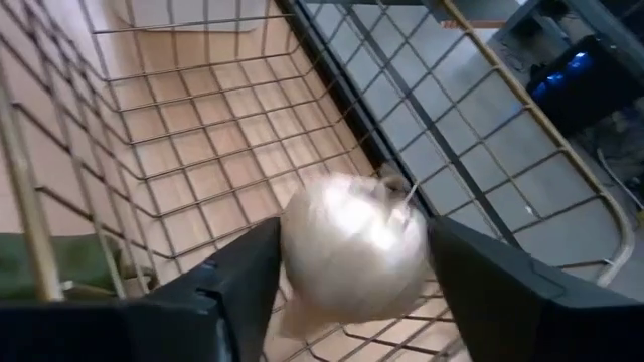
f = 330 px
Camera-to-point at column 495, row 93 range? Around 205.7 cm.
Along the viewing direction, how far away is the point at column 505, row 25? It's 230.5 cm away.
ok so the point at column 352, row 286 and the point at column 585, row 73, which one is further away from the camera in this shot It's the point at column 585, row 73.
Can you estimate how far the point at column 585, row 73 is from the point at column 248, row 129? It comes to 235.9 cm.
How far apart, point to point, are the point at column 127, row 159 and the point at column 505, row 25? roughly 275.5 cm
So how far away from us is the point at column 449, row 273 in this picture? Roughly 9.1 cm.
For the point at column 127, row 159 and the point at column 248, row 129, whose distance to the camera is larger? The point at column 248, row 129, I'd say.
Kindly provide the distance between the point at column 449, row 273 and the point at column 352, row 286. I get 2.8 cm.
